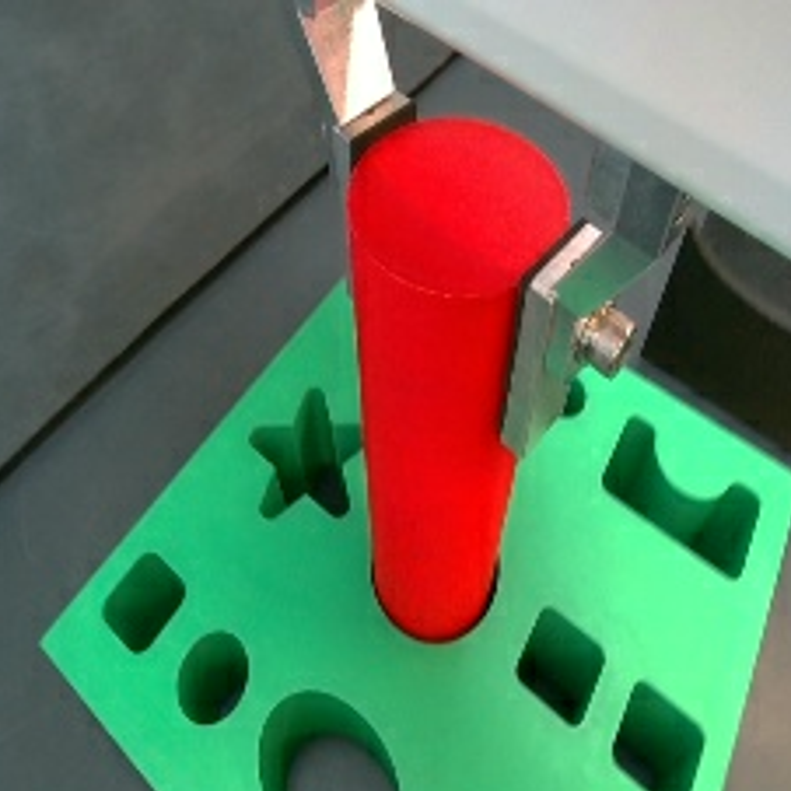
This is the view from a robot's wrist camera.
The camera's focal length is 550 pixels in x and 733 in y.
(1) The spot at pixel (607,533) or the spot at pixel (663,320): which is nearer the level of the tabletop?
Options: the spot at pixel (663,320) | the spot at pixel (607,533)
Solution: the spot at pixel (663,320)
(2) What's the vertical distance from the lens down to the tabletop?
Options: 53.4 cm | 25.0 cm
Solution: 25.0 cm
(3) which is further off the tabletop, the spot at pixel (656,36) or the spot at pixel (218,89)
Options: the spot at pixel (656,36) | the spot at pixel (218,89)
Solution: the spot at pixel (656,36)
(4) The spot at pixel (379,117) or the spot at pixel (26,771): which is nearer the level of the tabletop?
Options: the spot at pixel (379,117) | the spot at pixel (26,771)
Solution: the spot at pixel (26,771)
